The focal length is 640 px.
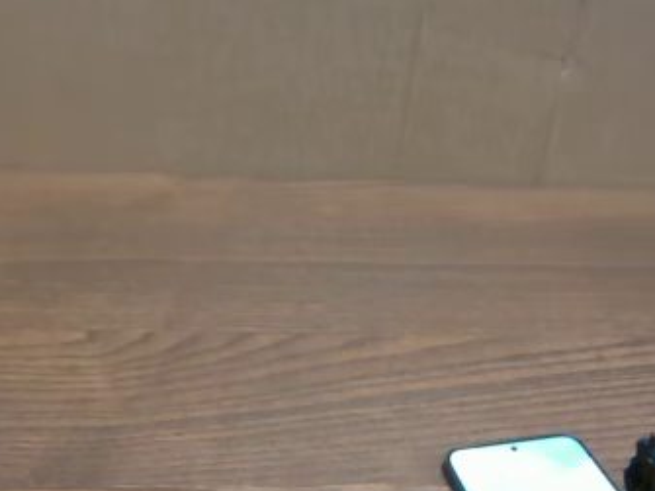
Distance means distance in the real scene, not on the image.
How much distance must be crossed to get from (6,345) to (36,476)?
110mm

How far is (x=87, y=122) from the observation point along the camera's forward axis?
1.923ft

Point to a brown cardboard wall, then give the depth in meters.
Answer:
(280, 40), 0.574 meters

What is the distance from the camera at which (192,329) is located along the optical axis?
1.319 feet

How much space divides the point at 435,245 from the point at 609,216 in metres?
0.193

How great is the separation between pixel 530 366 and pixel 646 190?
0.362 m

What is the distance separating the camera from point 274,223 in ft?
1.768

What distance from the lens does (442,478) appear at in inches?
12.42

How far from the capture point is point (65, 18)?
545 millimetres

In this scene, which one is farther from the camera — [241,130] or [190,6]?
[241,130]

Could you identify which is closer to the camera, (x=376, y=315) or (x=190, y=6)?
(x=376, y=315)

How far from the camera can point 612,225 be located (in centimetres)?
59.4

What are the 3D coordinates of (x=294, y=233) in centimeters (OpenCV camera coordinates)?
(-2.9, -1.0, 52.8)

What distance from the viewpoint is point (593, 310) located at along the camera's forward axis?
464 millimetres

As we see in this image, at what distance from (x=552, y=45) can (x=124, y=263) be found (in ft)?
1.417

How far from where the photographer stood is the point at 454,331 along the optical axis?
427 millimetres

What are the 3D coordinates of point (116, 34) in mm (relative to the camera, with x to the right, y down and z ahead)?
(-188, -188, 555)

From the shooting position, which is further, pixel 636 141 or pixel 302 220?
pixel 636 141
